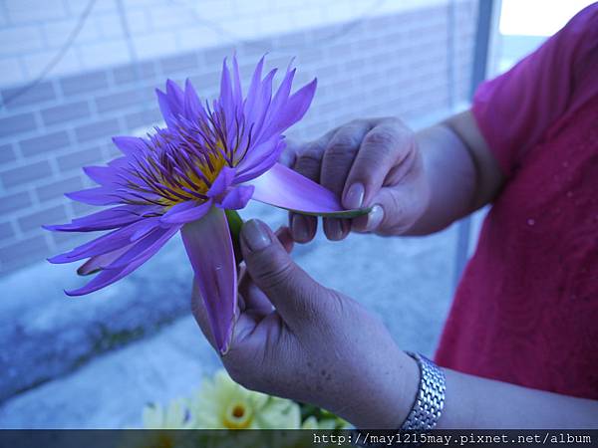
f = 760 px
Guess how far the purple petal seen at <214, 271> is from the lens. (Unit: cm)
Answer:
42.0
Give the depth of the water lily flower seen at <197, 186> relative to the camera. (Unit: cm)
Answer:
43.3
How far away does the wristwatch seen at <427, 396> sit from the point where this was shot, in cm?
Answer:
49.8
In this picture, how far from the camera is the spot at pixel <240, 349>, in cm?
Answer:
46.2
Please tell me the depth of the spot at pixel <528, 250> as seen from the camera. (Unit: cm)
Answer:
63.5
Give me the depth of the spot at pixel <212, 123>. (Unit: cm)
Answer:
44.0
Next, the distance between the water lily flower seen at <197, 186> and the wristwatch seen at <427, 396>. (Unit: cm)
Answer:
20.6
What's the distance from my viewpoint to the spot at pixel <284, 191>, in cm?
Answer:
43.5
